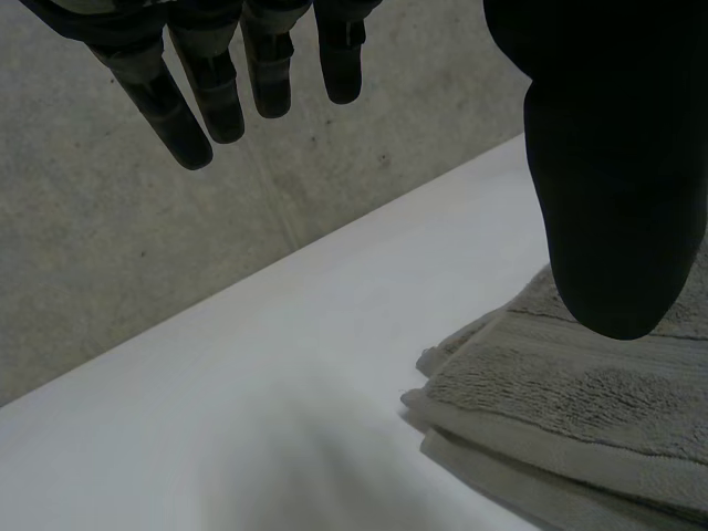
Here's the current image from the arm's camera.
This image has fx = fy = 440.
Query: Is point (134, 117) less than 200 mm from the camera? Return a boolean.
Result: False
Query: Give the 3D distance separating point (134, 117) and point (367, 84). Measure in mm. Just the number.
Result: 349
Query: What distance separates point (367, 84) from the camera? Measure in mm. Just the number.
Result: 694
